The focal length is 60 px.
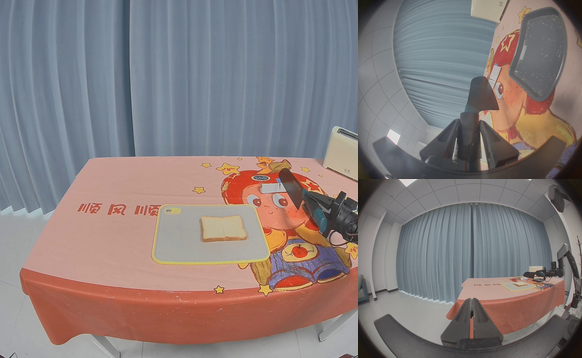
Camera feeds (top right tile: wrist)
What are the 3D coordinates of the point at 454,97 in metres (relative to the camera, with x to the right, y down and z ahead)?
(-0.337, 0.191, 1.330)

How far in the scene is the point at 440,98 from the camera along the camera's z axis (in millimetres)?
1390

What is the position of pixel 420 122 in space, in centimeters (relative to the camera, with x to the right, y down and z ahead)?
(-238.3, 164.4, 222.4)

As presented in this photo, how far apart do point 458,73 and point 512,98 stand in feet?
3.191

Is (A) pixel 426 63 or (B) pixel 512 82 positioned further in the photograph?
(A) pixel 426 63

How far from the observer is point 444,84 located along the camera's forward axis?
43.35 inches

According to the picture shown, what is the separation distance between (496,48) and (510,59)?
160mm

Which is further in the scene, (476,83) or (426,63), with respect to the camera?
(426,63)

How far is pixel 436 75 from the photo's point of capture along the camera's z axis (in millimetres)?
1040

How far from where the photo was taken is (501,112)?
0.152 m

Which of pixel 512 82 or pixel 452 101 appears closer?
pixel 512 82

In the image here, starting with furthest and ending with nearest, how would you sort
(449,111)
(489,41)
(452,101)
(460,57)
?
(449,111), (452,101), (460,57), (489,41)

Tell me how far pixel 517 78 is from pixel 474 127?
0.116 m

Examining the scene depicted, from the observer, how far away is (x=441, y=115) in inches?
75.30

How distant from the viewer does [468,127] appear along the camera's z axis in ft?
0.223

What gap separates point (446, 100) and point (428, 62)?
90.6 cm

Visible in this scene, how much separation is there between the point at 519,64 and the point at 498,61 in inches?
5.23

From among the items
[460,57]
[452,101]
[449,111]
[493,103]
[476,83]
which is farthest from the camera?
[449,111]

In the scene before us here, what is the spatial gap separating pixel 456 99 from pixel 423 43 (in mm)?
1296

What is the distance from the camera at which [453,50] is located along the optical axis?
0.788 m

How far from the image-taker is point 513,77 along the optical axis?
10.9 cm

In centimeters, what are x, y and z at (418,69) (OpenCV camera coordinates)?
(-103.7, -39.5, 96.9)

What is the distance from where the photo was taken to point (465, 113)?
0.265 feet
